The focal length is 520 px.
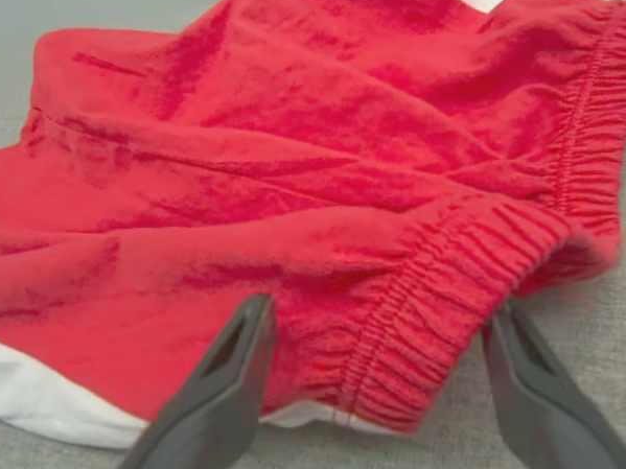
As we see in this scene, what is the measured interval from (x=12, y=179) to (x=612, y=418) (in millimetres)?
238

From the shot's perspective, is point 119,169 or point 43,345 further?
point 119,169

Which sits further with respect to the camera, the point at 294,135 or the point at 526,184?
the point at 294,135

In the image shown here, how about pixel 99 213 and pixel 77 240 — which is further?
pixel 99 213

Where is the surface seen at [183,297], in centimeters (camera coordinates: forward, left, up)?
(14.9, 3.6, -1.8)

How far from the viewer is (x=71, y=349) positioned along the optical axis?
0.161 m

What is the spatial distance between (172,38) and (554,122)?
0.486 ft

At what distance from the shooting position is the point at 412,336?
101mm

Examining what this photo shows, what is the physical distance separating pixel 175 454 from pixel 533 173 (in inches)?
4.98

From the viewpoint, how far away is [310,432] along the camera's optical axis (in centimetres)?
13.0

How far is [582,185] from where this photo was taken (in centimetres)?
14.3

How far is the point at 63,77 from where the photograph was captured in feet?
0.715

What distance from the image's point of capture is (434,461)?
0.380 feet

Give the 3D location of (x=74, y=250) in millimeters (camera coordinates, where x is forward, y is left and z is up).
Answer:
(168, 74, -5)

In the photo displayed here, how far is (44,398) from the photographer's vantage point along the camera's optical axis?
15.7 cm

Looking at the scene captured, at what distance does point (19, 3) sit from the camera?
34.98 inches

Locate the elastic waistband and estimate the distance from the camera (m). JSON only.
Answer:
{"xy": [588, 132], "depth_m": 0.150}

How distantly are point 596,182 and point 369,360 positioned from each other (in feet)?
0.288
